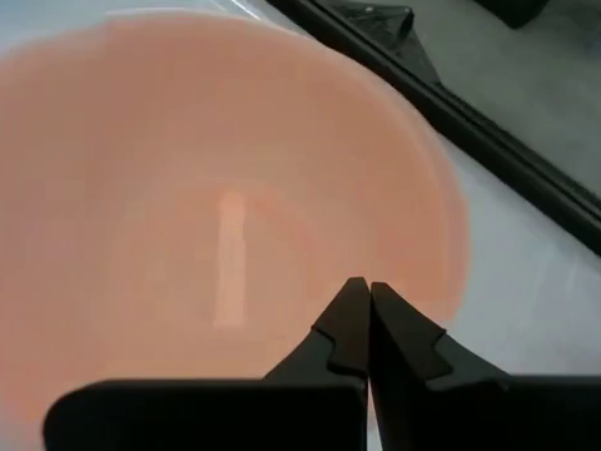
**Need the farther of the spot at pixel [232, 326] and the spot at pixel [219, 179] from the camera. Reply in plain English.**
Of the spot at pixel [232, 326] and the spot at pixel [219, 179], the camera is farther from the spot at pixel [219, 179].

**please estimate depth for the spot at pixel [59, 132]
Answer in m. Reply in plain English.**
The image puts the spot at pixel [59, 132] at a depth of 0.184 metres.

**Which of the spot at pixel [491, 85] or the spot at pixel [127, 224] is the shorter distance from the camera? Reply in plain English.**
For the spot at pixel [491, 85] versus the spot at pixel [127, 224], closer to the camera is the spot at pixel [127, 224].

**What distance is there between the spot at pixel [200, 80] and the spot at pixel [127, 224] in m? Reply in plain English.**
The Euclidean distance from the spot at pixel [200, 80] to the spot at pixel [127, 224] measures 0.081 metres.

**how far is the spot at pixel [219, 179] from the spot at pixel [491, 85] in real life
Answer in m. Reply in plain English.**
In the real scene, the spot at pixel [491, 85] and the spot at pixel [219, 179] are separated by 1.718 metres, point to point.

